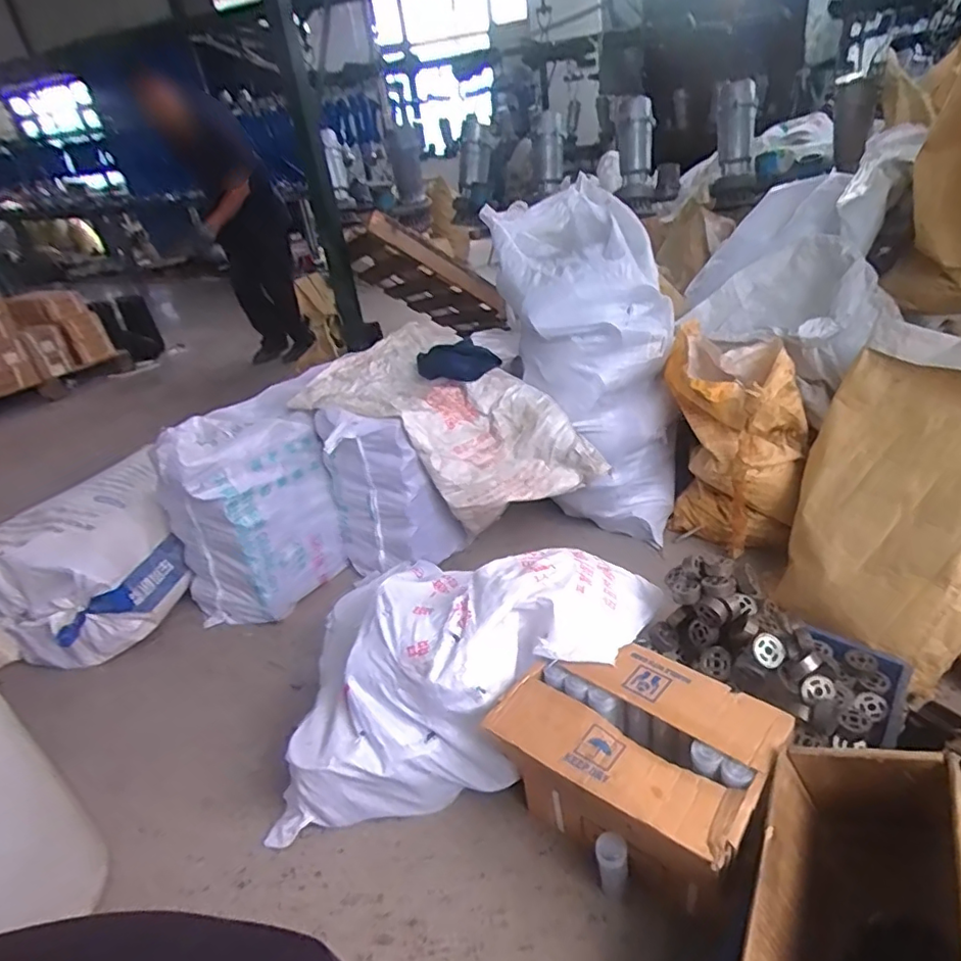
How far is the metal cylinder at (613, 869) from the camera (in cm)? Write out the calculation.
Edge pixels: (610, 831), (613, 897)
True size ≈ 9.6 cm
Size in the image = √((613 − 610)² + (897 − 831)²) = 66 px
Focal length ≈ 590 px
Depth = focal length × true size ÷ size in the image = 590 × 9.6 ÷ 66 = 85.8 cm
